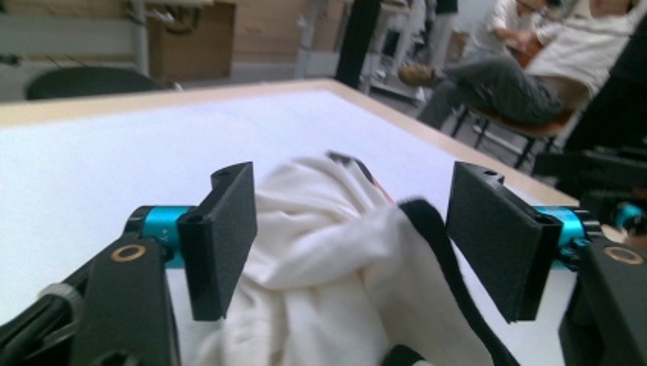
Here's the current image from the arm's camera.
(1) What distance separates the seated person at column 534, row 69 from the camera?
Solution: 151.2 cm.
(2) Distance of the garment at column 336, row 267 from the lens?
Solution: 10.7 cm.
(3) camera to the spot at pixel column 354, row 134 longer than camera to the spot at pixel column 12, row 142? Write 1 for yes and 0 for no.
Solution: 1
